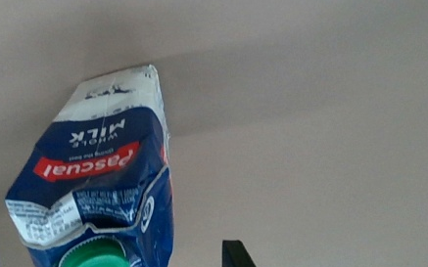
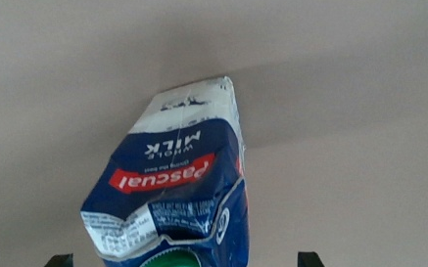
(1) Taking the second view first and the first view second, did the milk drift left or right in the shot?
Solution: left
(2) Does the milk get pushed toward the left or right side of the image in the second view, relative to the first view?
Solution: right
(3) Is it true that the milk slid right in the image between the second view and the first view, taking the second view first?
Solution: no
